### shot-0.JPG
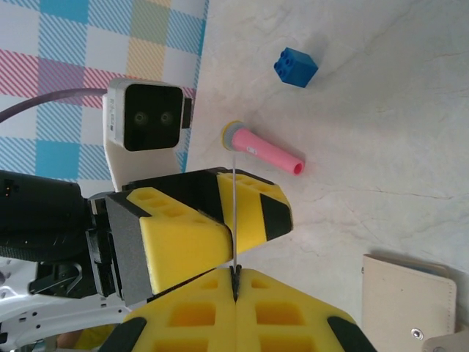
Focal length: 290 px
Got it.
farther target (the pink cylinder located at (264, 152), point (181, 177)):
the pink cylinder located at (264, 152)
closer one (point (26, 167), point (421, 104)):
point (421, 104)
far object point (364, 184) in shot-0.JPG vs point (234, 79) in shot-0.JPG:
point (234, 79) in shot-0.JPG
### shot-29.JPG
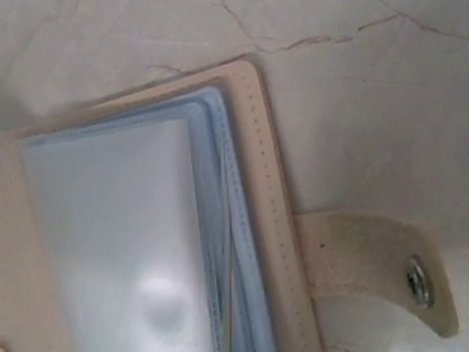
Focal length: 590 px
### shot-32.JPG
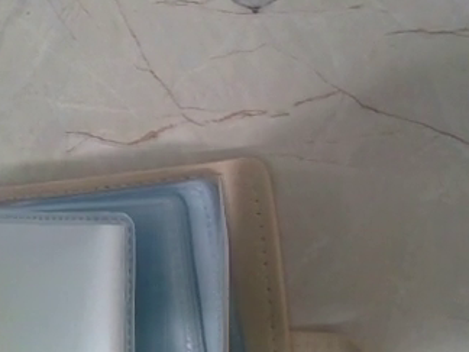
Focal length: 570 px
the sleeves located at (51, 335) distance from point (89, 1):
3 inches
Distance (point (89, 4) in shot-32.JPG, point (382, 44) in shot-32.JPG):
3 inches
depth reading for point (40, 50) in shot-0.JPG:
23 inches
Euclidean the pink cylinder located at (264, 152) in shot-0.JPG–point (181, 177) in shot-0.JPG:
9 inches
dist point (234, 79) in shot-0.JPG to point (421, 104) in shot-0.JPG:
14 inches
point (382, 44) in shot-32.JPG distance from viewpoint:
5 inches
